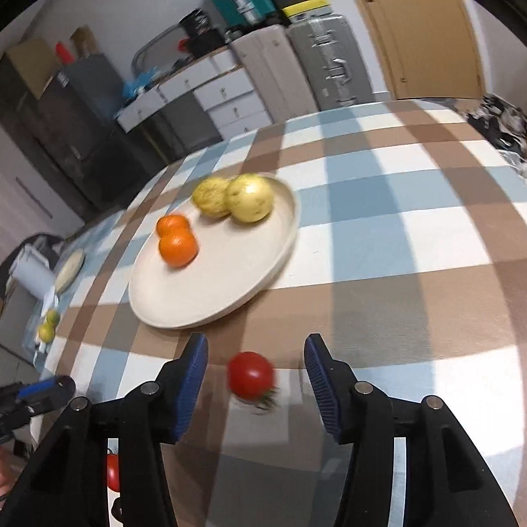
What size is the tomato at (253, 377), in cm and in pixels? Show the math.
Actual span ~ 2.6 cm
Endpoints: (228, 379), (274, 377)
Span in the image = sqrt((274 - 228)**2 + (379 - 377)**2) = 46 px
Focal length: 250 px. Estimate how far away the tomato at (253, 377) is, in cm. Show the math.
Depth = focal length * actual span / span in the image = 250 * 2.6 / 46 = 14.1 cm
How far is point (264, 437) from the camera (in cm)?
13.3
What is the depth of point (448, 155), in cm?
19.6
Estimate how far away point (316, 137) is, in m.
0.331
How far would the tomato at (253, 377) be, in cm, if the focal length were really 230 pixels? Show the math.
Depth = focal length * actual span / span in the image = 230 * 2.6 / 46 = 13.0 cm
